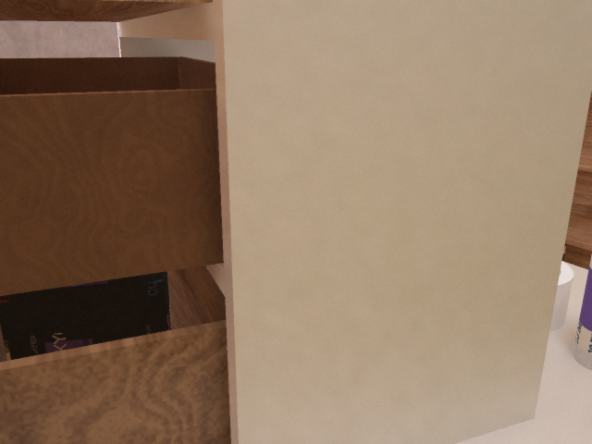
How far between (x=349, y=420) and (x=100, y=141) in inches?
8.33

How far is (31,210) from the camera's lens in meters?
0.249

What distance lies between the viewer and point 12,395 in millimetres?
271

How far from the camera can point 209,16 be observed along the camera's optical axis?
25.2cm

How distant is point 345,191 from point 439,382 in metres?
0.151

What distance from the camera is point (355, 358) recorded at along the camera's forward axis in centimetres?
31.4

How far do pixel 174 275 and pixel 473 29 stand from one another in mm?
406

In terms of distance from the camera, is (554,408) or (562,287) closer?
(554,408)

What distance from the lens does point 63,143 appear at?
0.806 feet

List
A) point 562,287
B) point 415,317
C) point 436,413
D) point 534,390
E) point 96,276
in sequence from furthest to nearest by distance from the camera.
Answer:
point 562,287, point 534,390, point 436,413, point 415,317, point 96,276

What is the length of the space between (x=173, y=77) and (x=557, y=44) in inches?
18.68

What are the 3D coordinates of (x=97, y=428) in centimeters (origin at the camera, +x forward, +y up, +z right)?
(29.5, -11.2, -10.7)

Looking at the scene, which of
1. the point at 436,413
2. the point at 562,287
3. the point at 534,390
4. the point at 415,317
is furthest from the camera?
the point at 562,287

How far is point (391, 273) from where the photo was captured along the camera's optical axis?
30.5cm

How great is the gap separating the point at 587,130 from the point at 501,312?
1.451 meters

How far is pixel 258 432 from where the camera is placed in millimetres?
304

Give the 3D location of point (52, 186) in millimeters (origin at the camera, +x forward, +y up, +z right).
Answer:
(249, 16, -111)

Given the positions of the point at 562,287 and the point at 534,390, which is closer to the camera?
the point at 534,390

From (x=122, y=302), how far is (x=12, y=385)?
0.413 ft

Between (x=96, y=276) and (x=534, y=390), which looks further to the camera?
(x=534, y=390)

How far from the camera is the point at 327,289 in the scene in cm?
29.2

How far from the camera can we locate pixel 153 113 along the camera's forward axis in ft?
0.841

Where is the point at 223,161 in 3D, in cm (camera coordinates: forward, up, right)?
(25.8, 2.9, -3.4)
